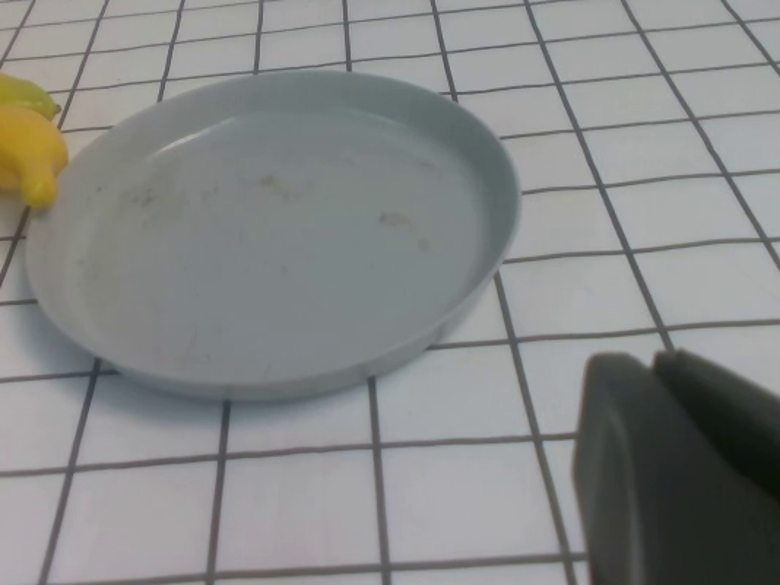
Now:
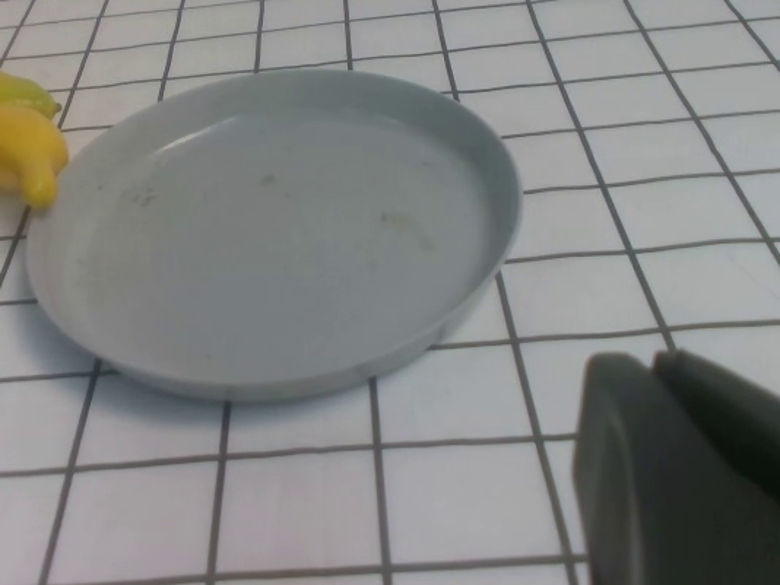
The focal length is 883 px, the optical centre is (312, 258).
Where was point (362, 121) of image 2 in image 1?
[362, 122]
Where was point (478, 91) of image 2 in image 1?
[477, 92]
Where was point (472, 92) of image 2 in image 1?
[471, 93]
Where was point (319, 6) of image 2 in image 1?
[318, 7]
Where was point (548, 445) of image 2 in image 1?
[547, 445]
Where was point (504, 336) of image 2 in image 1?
[503, 336]
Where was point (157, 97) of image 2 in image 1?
[156, 98]
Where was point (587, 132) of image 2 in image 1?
[585, 132]
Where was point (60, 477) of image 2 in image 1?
[60, 477]
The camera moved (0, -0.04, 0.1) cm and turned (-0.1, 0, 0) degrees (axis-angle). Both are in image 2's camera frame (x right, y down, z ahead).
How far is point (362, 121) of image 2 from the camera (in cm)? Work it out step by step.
In image 1: (362, 122)
Lens distortion: small
With the camera's turn undone = (362, 122) rotated by (0.1, 0, 0) degrees = (362, 120)
Parallax in y = 120 - 121 = -1 px, too small to triangulate
Depth by eye ≈ 40.6 cm
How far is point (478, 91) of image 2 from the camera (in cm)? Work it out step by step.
In image 1: (477, 92)
Lens distortion: small
With the camera's turn undone = (477, 92) rotated by (0.1, 0, 0) degrees = (477, 90)
Parallax in x = 477 - 478 = -1 px, too small to triangulate
Depth by eye ≈ 42.2 cm
